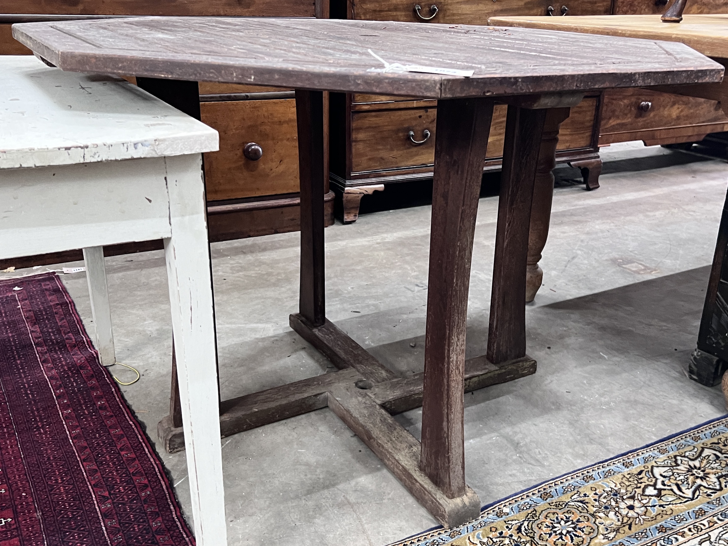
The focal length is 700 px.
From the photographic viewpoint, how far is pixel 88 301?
2022 millimetres

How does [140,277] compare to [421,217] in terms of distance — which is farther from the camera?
[421,217]

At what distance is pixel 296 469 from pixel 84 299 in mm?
1025

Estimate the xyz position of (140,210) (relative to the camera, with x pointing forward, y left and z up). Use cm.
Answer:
(80, 25, 7)

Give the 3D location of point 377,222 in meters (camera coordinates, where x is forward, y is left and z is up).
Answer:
(2.85, -0.06, 0.21)

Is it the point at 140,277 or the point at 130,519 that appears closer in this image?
the point at 130,519

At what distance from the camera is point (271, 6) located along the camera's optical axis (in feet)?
7.79

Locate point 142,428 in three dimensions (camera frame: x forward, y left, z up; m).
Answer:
(1.44, 0.45, -0.32)

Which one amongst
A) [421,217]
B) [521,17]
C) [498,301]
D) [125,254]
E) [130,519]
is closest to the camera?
[130,519]

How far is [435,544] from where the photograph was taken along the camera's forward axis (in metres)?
1.12

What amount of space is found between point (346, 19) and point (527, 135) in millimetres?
1277

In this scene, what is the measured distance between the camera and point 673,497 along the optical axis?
48.8 inches

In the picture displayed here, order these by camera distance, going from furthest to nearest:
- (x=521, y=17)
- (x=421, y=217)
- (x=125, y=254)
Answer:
(x=421, y=217), (x=125, y=254), (x=521, y=17)

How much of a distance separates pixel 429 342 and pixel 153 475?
568 millimetres

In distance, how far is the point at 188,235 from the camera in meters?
0.84

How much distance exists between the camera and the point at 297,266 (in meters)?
2.35

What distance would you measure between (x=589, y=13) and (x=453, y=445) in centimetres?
250

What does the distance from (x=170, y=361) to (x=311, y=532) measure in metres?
0.71

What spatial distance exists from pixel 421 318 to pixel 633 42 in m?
0.96

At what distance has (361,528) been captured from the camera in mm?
1165

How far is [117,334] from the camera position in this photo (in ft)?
6.04

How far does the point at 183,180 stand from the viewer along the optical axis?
0.82 metres

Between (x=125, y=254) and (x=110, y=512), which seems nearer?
(x=110, y=512)
